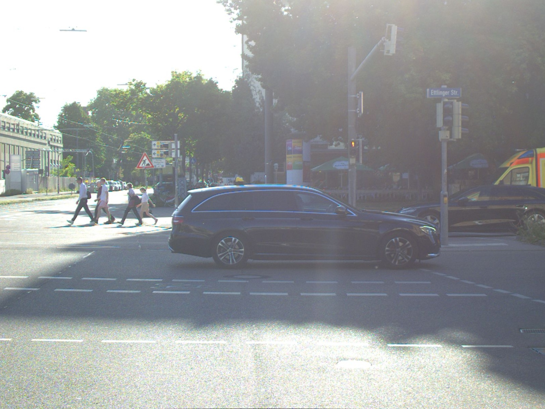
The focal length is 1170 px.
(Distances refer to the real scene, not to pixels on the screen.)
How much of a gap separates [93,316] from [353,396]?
5.52m

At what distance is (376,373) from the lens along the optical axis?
9.86 meters

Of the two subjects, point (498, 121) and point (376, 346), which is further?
point (498, 121)

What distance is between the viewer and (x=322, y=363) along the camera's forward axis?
34.0 feet

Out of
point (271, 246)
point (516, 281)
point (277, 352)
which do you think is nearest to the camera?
point (277, 352)

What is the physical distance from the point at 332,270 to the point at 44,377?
1122 centimetres

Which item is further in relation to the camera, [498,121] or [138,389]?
[498,121]

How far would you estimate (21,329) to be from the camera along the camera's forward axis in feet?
40.3

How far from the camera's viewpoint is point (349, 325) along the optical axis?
13068 millimetres

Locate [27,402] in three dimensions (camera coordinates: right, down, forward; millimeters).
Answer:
(-1746, 1394, 8281)

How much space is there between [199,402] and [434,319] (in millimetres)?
5814

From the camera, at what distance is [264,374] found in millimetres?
9669

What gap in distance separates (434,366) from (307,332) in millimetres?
2531

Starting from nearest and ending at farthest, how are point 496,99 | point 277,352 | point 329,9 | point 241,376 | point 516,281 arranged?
point 241,376, point 277,352, point 516,281, point 496,99, point 329,9

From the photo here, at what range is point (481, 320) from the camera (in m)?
13.8

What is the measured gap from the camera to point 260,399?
855 centimetres

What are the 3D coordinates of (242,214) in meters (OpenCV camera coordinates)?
(-0.53, 0.18, 20.42)

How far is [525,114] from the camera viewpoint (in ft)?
153

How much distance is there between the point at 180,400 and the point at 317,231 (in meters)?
12.1

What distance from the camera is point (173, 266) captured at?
20.5m

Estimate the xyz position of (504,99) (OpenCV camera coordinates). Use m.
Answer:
(8.75, -3.92, 44.09)

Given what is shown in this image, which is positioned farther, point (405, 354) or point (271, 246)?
point (271, 246)

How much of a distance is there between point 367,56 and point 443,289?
2787 centimetres
